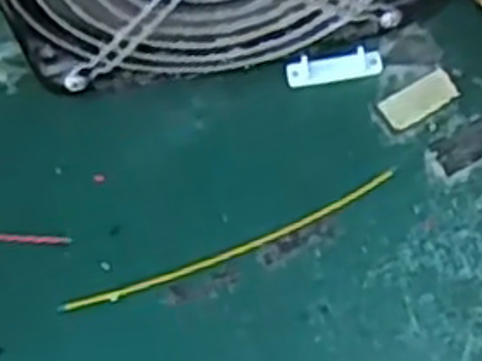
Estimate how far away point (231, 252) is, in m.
0.394
